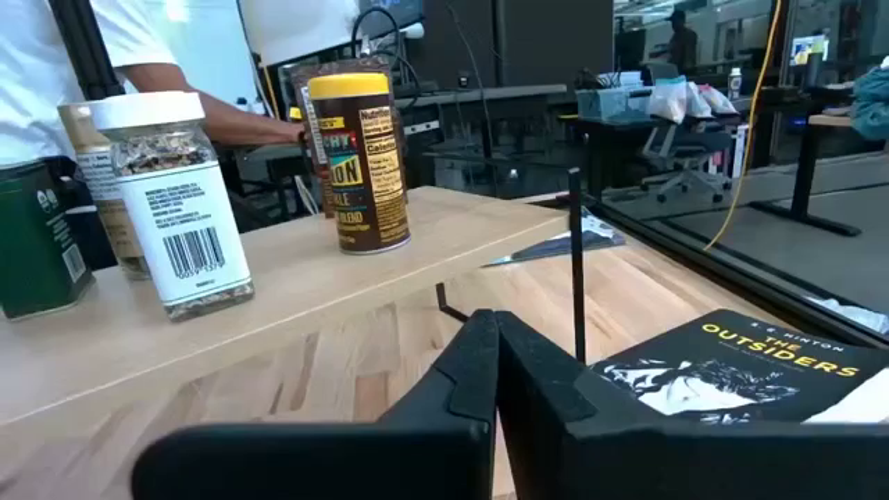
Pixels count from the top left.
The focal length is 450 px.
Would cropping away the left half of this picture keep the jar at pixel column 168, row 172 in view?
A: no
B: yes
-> A
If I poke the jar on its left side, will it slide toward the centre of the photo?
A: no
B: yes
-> B
